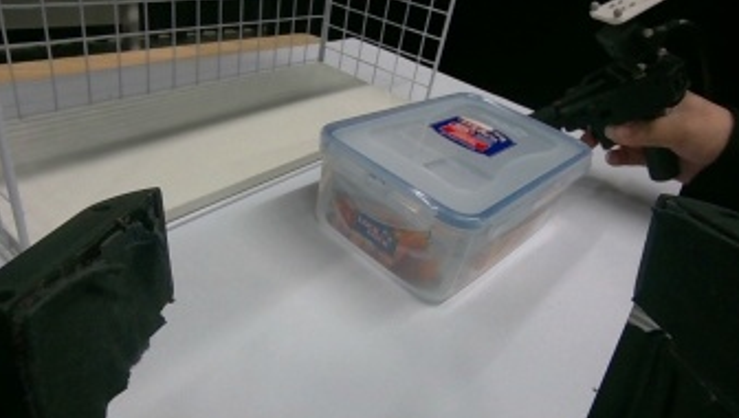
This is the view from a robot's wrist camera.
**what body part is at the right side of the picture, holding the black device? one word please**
hand

**which of the container @ (449,185) and the point at (711,177) does the camera see from farther away**
Of the pair the container @ (449,185) and the point at (711,177), the one farther out is the point at (711,177).

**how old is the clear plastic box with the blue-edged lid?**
i can't tell how old the box is from a photo.

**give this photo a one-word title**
storage

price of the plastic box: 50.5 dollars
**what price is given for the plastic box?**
the plastic box is priced at 50.5 dollars.

**what is distance between the container @ (449,185) and the point at (205,247)**
The distance from the container @ (449,185) to the point at (205,247) is 15.1 centimeters.

